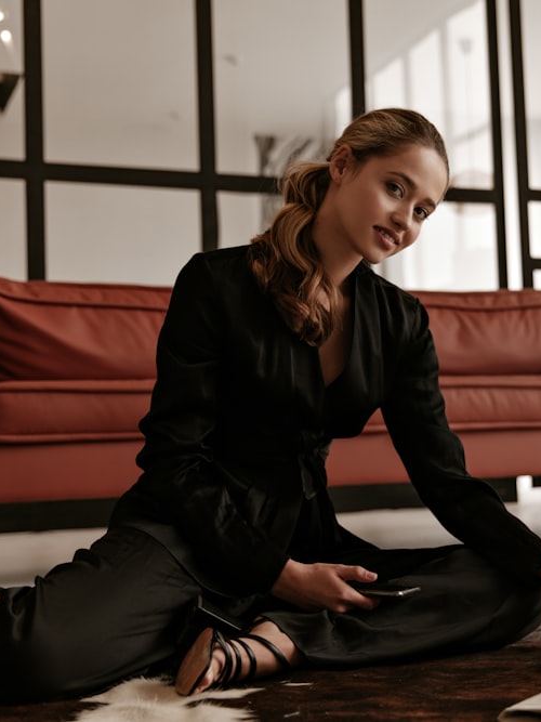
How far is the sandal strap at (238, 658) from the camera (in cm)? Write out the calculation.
Edges: (238, 637), (248, 681)
Real size: about 5.9 cm
Size in the image = sqrt((248 - 238)^2 + (681 - 637)^2) = 45 px
Focal length: about 1000 px
Distance from the camera = focal length * real size / size in the image = 1000 * 5.9 / 45 = 131.1 cm
